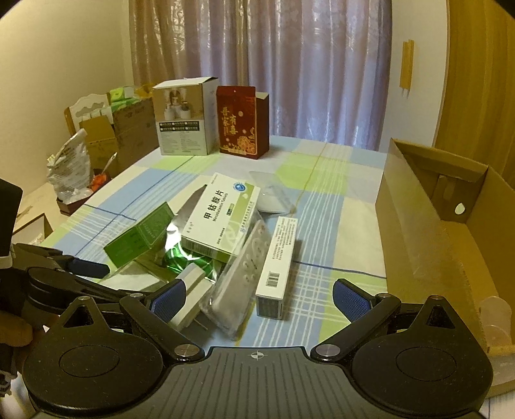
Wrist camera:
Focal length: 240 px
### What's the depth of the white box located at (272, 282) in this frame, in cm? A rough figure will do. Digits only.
23

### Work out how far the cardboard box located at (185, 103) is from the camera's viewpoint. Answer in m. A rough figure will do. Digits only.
0.49

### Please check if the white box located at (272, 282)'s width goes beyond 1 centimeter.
yes

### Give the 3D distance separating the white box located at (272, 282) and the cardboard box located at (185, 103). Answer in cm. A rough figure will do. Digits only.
46

